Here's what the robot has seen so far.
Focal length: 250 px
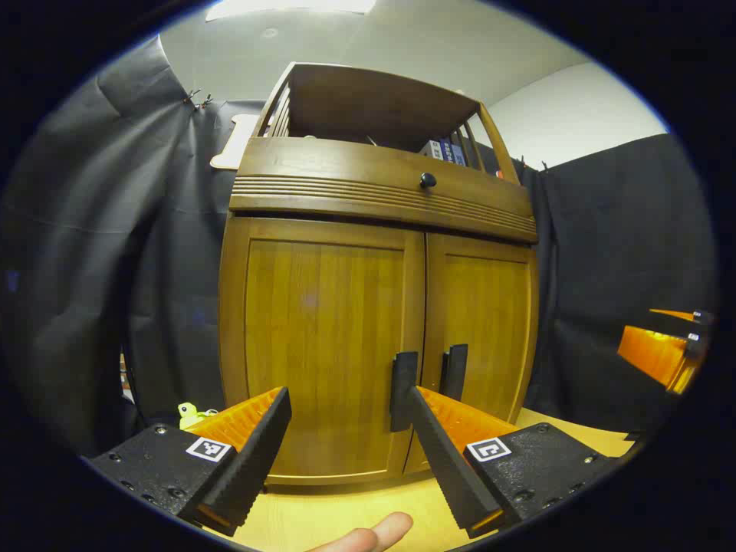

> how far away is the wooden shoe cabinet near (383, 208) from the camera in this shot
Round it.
~0.30 metres.
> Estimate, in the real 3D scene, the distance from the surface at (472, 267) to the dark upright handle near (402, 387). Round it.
~0.21 metres.
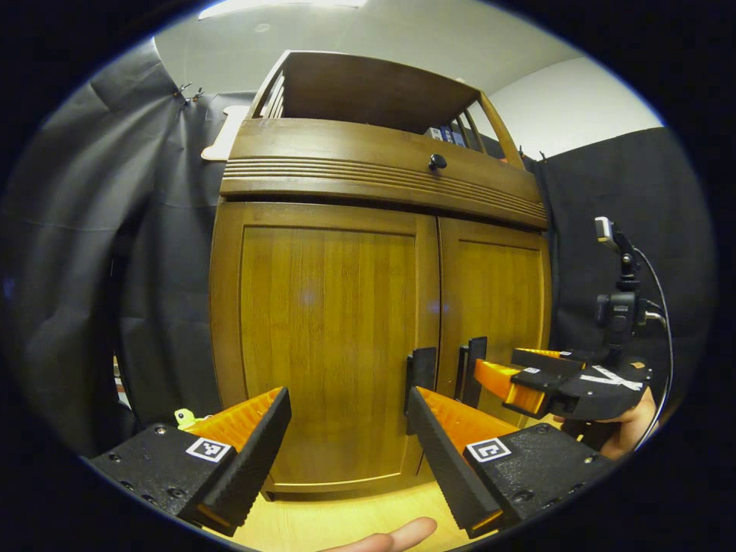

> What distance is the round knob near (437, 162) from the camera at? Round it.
~0.27 metres.
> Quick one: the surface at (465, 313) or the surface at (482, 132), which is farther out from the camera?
The surface at (482, 132).
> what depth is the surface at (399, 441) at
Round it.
~0.26 metres.
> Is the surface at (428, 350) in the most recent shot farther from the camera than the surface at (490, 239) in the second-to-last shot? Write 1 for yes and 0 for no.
0
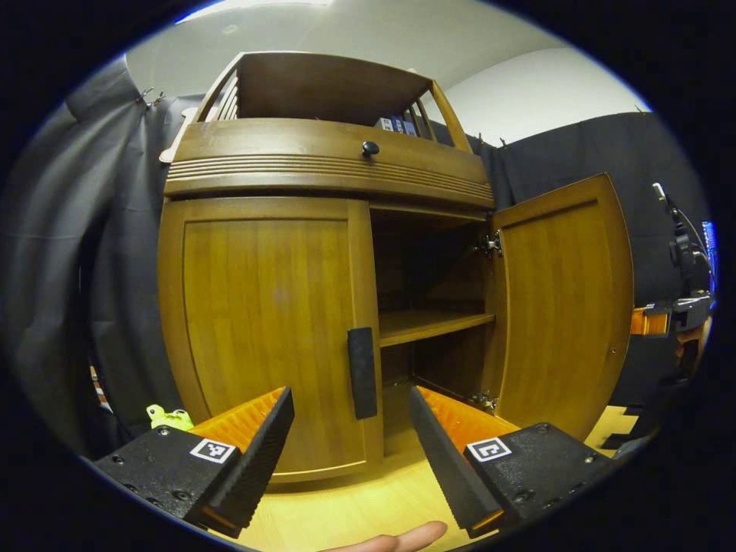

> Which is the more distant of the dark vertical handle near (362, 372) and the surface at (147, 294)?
The surface at (147, 294).
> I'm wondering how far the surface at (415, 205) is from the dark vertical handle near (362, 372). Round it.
~0.26 metres.
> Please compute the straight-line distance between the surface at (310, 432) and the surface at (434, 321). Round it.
~0.29 metres.
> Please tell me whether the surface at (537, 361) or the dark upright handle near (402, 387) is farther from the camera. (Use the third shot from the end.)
The surface at (537, 361).
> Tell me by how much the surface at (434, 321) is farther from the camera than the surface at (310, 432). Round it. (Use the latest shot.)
~0.17 metres.
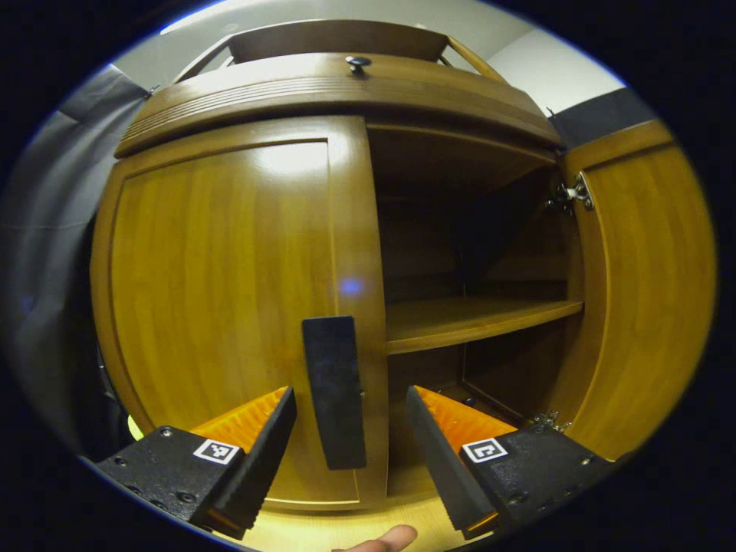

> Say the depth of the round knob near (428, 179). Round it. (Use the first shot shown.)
~0.31 metres.
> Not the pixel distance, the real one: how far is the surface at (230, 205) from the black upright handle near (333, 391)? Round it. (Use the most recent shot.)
~0.14 metres.
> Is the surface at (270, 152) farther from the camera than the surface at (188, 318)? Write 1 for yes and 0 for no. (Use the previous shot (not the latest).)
1
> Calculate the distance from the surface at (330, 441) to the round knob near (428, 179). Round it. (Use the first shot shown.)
~0.43 metres.
